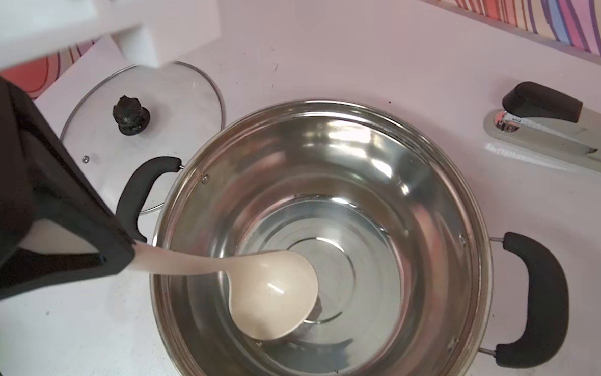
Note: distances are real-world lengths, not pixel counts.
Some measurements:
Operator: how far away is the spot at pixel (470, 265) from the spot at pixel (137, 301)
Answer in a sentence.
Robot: As the crow flies, the spot at pixel (137, 301) to the spot at pixel (470, 265) is 34.6 centimetres.
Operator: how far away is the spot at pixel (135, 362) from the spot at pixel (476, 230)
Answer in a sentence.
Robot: As the crow flies, the spot at pixel (476, 230) to the spot at pixel (135, 362) is 35.4 centimetres.
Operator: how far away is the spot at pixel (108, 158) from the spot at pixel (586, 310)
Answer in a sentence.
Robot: As the crow flies, the spot at pixel (586, 310) to the spot at pixel (108, 158) is 57.5 centimetres.
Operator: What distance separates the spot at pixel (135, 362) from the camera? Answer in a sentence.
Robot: The z-distance from the camera to the spot at pixel (135, 362) is 35.2 centimetres.
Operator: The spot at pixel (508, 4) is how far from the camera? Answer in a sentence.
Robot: The distance between the lens and the spot at pixel (508, 4) is 51.4 centimetres.
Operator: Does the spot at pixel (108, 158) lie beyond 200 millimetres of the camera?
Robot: yes
